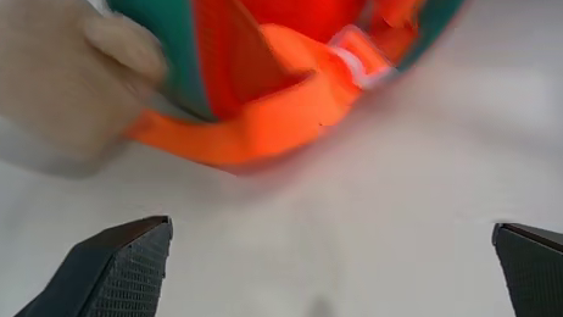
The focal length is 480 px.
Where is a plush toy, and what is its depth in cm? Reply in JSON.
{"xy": [46, 64], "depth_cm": 19.4}
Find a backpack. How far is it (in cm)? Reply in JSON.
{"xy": [285, 21], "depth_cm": 20.8}
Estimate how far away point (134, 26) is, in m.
0.196
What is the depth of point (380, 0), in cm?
22.8
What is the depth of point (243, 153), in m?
0.219
